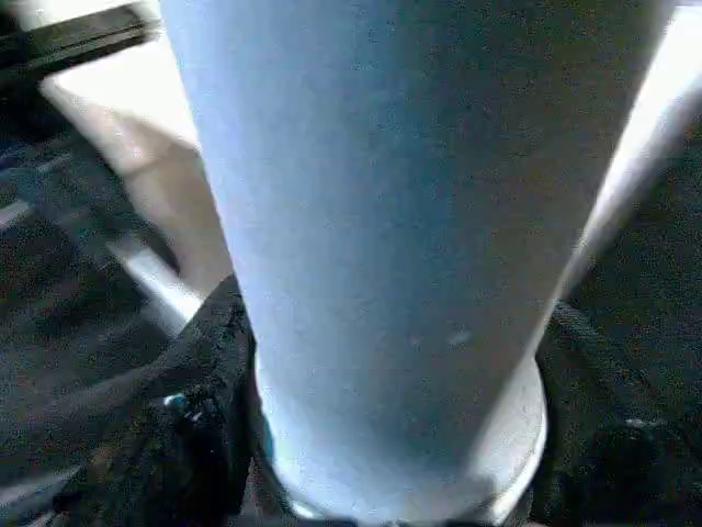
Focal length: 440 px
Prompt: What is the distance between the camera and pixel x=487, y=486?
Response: 7.3 cm

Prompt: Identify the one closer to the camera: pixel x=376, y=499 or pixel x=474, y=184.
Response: pixel x=474, y=184

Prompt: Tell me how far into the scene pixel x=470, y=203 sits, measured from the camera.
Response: 4.2 cm

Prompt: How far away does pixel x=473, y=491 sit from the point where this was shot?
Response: 7.3 cm

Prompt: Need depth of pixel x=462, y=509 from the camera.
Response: 7.3 cm

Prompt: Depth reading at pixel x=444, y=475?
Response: 7.1 cm

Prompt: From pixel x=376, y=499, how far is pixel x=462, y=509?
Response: 1.5 cm

